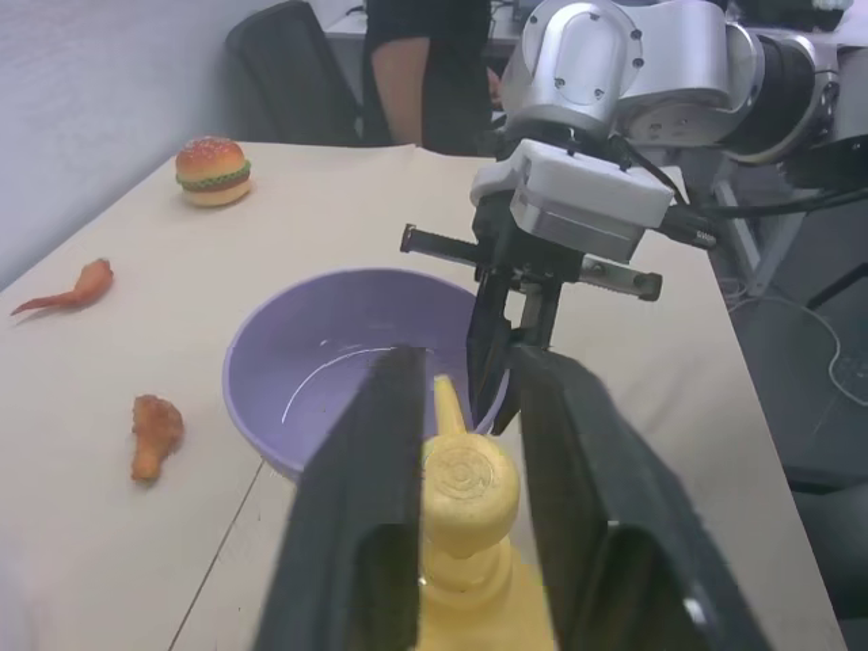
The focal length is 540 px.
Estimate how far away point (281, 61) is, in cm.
94.9
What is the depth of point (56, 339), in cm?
48.3
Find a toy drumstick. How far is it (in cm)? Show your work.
Position in the image: (155, 429)
Edges: (156, 481), (158, 396)
Span in the image = √((158 − 156)² + (481 − 396)²) = 85 px
Real span ≈ 6.3 cm
Depth = focal length × real span ÷ span in the image = 540 × 6.3 ÷ 85 = 40.0 cm
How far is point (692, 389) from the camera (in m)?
0.417
